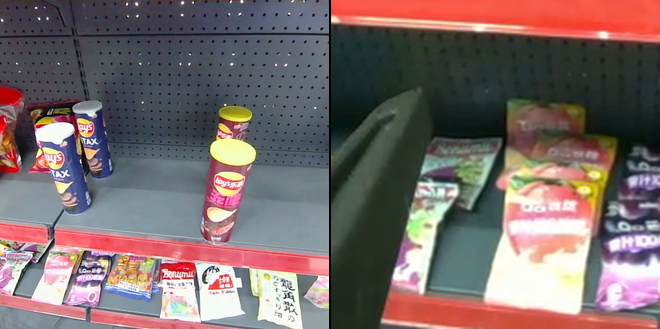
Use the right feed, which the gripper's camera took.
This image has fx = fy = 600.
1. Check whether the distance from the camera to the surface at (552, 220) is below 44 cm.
No
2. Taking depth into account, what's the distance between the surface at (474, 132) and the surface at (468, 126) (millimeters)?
12 mm
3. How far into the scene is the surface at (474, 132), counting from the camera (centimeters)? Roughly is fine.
91 cm
